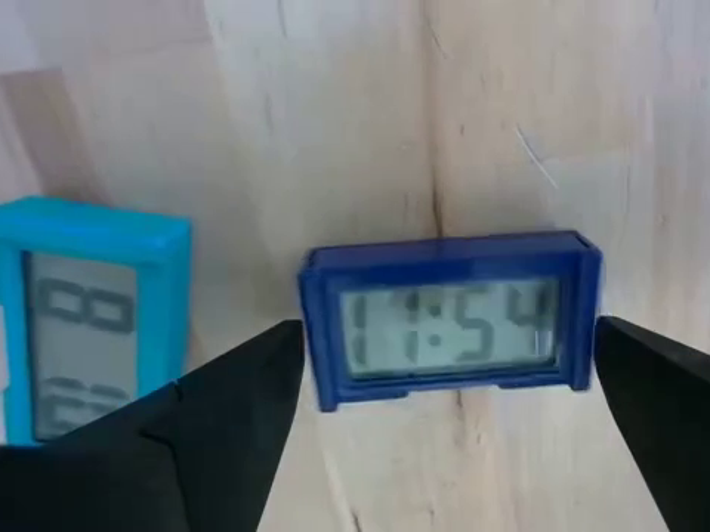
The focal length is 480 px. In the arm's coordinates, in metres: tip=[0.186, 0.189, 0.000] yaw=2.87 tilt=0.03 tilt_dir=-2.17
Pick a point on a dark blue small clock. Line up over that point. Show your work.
Dark blue small clock: at (447, 340)
Where the gripper would land: (461, 344)
Offset right in the image ≈ -0.004 m
Offset up in the image ≈ 0.002 m
Image right, in the arm's axes = (cos(yaw), sin(yaw)) = (cos(2.87), sin(2.87)) = (-0.963, 0.268)
Image up, in the arm's axes = (-sin(yaw), cos(yaw)) = (-0.268, -0.963)
Move = offset right × image right + offset up × image up = -0.004 × (-0.963, 0.268) + 0.002 × (-0.268, -0.963) = (0.003, -0.003) m
Target = tip + move = (0.186, 0.189) + (0.003, -0.003) = (0.189, 0.186) m
Length of the move = √(0.003² + (-0.003)²) = 0.004 m
Lined up already (within 0.02 m)? 0.004 < 0.02, so yes
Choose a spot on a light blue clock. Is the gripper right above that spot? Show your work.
Light blue clock: at (74, 314)
Where the gripper would land: (461, 344)
Offset right in the image ≈ -0.082 m
Offset up in the image ≈ 0.009 m
Image right, in the arm's axes = (cos(yaw), sin(yaw)) = (cos(2.87), sin(2.87)) = (-0.963, 0.268)
Image up, in the arm's axes = (-sin(yaw), cos(yaw)) = (-0.268, -0.963)
Move = offset right × image right + offset up × image up = -0.082 × (-0.963, 0.268) + 0.009 × (-0.268, -0.963) = (0.077, -0.031) m
Target = tip + move = (0.186, 0.189) + (0.077, -0.031) = (0.263, 0.158) m
Length of the move = √(0.077² + (-0.031)²) = 0.083 m
Lined up (within 0.02 m)? 0.083 ≥ 0.02, so no
